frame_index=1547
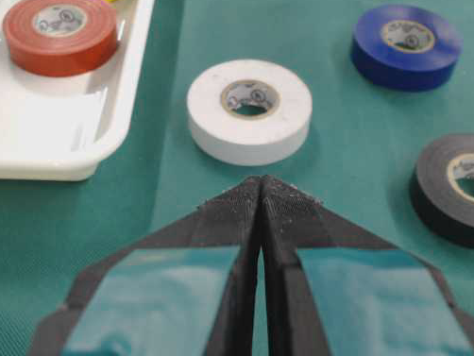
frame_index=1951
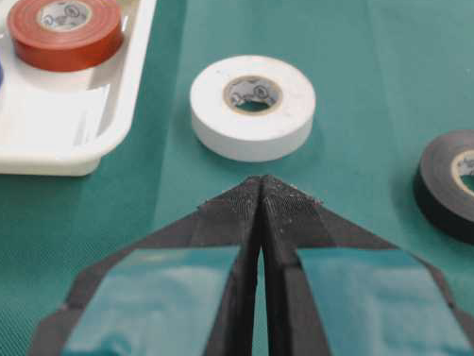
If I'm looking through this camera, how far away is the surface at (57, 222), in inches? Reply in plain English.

Estimated at 11.5 inches.

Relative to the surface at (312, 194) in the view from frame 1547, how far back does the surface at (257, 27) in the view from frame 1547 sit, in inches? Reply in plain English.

Approximately 3.4 inches.

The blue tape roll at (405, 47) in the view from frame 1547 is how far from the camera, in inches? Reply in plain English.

14.6 inches, roughly.

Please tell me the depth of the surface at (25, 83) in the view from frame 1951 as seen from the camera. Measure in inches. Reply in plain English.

13.8 inches from the camera.

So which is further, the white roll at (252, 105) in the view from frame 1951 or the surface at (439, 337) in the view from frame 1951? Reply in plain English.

The white roll at (252, 105) in the view from frame 1951 is the farther one.

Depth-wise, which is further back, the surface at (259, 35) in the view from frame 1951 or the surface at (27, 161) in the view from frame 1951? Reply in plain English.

The surface at (259, 35) in the view from frame 1951 is further.

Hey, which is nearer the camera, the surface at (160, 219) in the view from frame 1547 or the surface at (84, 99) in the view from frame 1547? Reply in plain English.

Going with the surface at (160, 219) in the view from frame 1547.

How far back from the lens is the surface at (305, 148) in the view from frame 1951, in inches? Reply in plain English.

Roughly 12.9 inches from the viewpoint.

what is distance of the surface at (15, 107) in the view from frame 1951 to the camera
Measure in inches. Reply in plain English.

The depth is 13.4 inches.

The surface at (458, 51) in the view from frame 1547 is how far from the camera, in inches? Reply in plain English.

About 14.2 inches from the camera.

